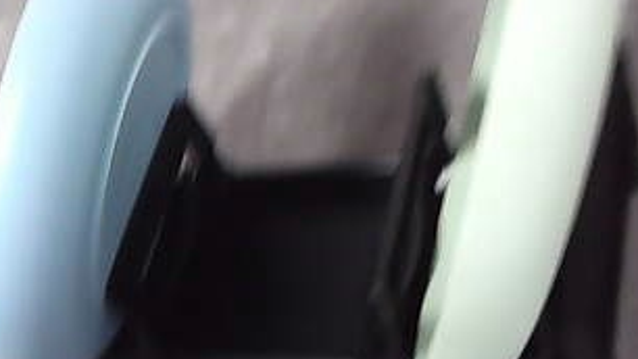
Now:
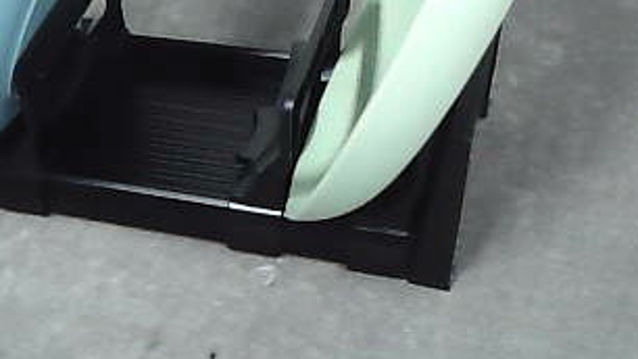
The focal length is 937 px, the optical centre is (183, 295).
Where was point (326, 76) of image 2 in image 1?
[440, 189]
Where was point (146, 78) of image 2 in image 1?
[261, 212]
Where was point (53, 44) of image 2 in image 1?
[143, 245]
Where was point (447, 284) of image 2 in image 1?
out of view
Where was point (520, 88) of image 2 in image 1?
out of view
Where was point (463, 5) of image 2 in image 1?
[505, 251]
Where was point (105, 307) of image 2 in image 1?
out of view
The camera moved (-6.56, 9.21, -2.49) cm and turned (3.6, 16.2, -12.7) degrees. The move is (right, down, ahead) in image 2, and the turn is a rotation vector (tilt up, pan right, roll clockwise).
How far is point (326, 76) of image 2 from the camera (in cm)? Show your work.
Same point in image 1: (440, 189)
Lens distortion: small
With the camera's turn undone = (440, 189) rotated by (-3.6, -16.2, 12.7) degrees = (180, 279)
Disparity in y = 279 - 76 = 203 px
Pixels from centre = 279 - 295 = -16 px
Depth = (focal length * move down - pixels from centre * move ahead) / disparity = (937 * 9.21 - (-16) * (-2.49)) / 203 = (8629.77 - 39.84) / 203 = 8589.93 / 203 = 42.3 cm
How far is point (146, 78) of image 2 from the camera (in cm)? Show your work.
Same point in image 1: (261, 212)
Lens distortion: small
With the camera's turn undone = (261, 212) rotated by (-3.6, -16.2, 12.7) degrees = (6, 260)
Disparity in y = 260 - 78 = 182 px
Pixels from centre = 260 - 295 = -35 px
Depth = (focal length * move down - pixels from centre * move ahead) / disparity = (937 * 9.21 - (-35) * (-2.49)) / 182 = (8629.77 - 87.15) / 182 = 8542.62 / 182 = 46.9 cm
